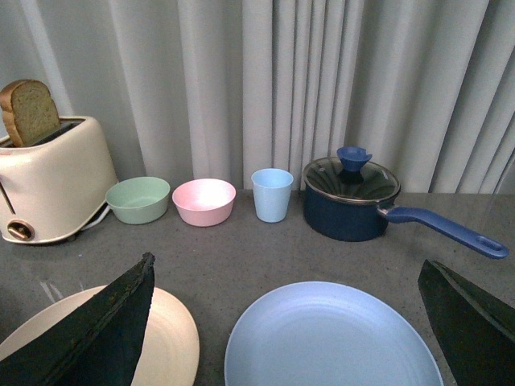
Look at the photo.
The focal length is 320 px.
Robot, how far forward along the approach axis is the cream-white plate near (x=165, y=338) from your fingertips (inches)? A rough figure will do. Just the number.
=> 6
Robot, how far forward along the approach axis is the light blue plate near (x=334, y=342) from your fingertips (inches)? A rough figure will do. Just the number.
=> 7
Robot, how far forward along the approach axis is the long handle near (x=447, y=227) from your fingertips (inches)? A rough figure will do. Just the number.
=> 11
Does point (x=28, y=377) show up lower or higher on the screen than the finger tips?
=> lower
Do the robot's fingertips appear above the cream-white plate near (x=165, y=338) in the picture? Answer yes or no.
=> yes
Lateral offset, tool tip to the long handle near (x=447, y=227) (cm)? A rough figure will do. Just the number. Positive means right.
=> 25
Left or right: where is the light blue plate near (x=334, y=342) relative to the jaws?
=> right
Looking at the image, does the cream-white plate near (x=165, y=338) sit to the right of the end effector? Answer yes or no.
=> no
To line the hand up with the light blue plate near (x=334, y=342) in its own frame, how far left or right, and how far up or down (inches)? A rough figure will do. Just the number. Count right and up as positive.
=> (3, -11)
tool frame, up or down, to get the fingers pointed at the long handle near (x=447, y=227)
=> down
